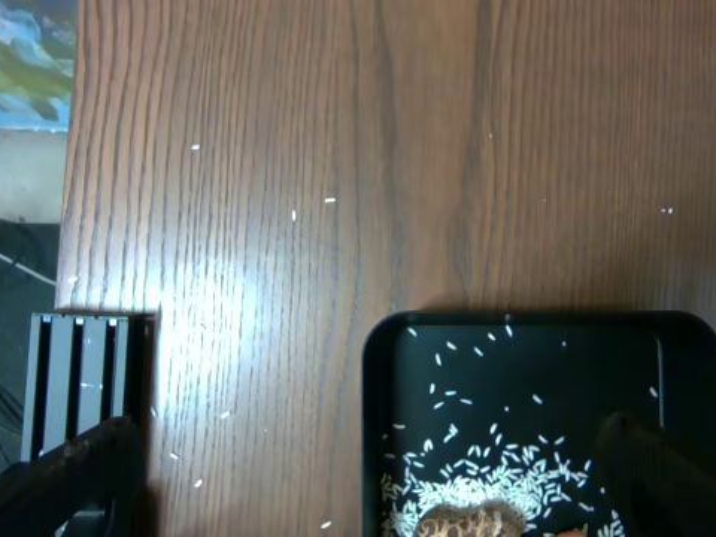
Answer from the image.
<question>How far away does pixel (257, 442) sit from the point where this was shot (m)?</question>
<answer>Maybe 0.30 m.</answer>
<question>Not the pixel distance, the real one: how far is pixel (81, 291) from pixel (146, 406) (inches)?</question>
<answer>Roughly 3 in.</answer>
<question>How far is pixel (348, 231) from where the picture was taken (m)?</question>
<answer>That's 0.30 m.</answer>
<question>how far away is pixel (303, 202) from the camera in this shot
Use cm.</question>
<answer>I'd say 30 cm.</answer>
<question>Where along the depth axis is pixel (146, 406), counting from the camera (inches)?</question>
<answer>12 in from the camera.</answer>
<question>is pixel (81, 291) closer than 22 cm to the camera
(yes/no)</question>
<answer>No</answer>
